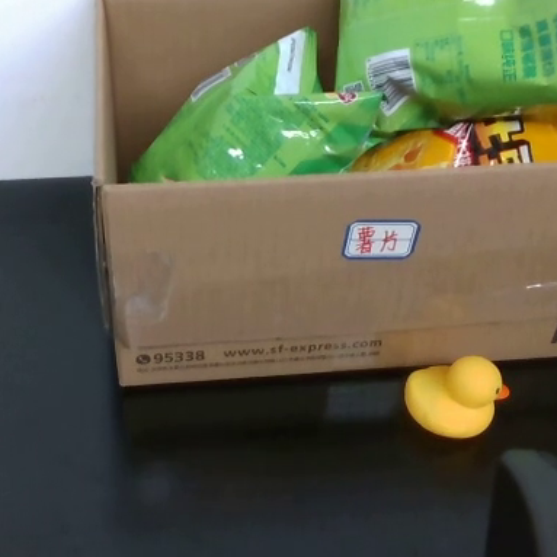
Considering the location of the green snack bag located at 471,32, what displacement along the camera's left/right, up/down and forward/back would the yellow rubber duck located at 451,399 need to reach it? Right 0.4 centimeters, up 20.0 centimeters, back 2.3 centimeters
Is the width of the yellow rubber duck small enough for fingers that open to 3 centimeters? No
